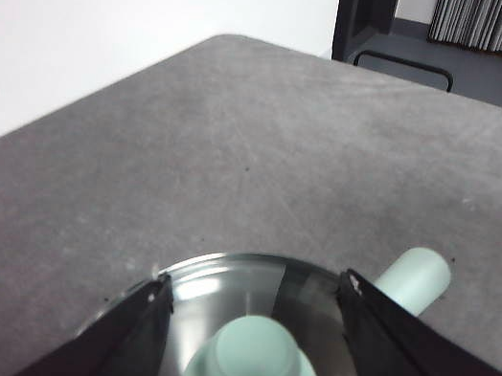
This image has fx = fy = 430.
in gripper-cam coordinates, is the knob at [250, 367] an up move or a down move? Down
Give me the range from the camera to the knob at [250, 367]. (in centimetres) About 14 centimetres
